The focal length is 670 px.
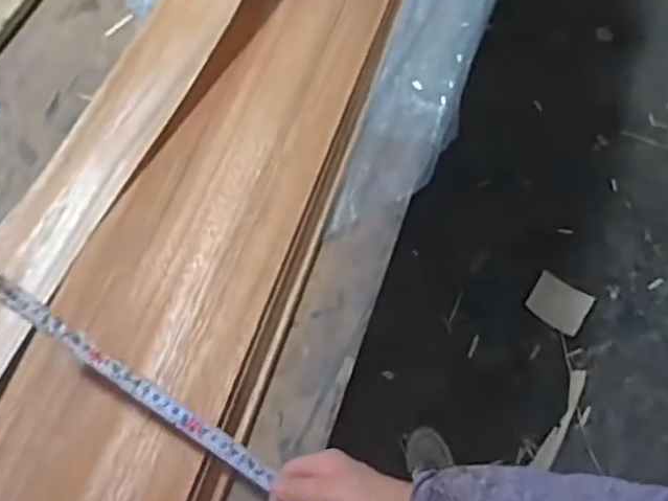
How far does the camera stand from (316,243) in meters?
0.76

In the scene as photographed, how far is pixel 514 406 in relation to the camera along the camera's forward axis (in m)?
1.58

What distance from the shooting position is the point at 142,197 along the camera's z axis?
726mm

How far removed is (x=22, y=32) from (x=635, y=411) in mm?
1491

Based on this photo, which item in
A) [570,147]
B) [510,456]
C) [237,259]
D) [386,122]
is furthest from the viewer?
[570,147]

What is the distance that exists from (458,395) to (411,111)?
0.94m

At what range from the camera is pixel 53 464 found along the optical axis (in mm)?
621

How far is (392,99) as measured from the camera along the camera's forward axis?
33.27 inches

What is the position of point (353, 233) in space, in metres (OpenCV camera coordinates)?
(0.023, -0.020, 0.773)

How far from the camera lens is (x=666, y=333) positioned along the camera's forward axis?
1667mm

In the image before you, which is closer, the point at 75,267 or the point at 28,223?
the point at 75,267

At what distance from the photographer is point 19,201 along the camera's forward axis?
76.6cm

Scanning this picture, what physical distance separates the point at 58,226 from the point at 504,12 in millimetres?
1632

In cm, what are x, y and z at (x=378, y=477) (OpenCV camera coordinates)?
(3.7, 18.8, 55.4)

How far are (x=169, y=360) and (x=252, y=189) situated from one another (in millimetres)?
206

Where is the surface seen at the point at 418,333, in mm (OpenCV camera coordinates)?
(205, 200, 1621)

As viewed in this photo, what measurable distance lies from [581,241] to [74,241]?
139.7 cm

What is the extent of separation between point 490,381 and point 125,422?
1.13 meters

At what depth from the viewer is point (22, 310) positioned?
1.810ft

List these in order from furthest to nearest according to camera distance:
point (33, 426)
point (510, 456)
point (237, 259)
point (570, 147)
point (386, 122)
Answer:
point (570, 147) → point (510, 456) → point (386, 122) → point (237, 259) → point (33, 426)

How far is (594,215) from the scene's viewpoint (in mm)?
1790

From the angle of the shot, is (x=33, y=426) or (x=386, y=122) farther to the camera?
(x=386, y=122)

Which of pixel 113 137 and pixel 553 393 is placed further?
pixel 553 393
